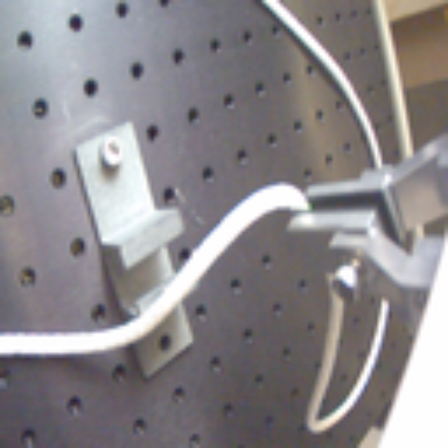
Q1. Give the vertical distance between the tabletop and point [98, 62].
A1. Its height is 0.0 cm.

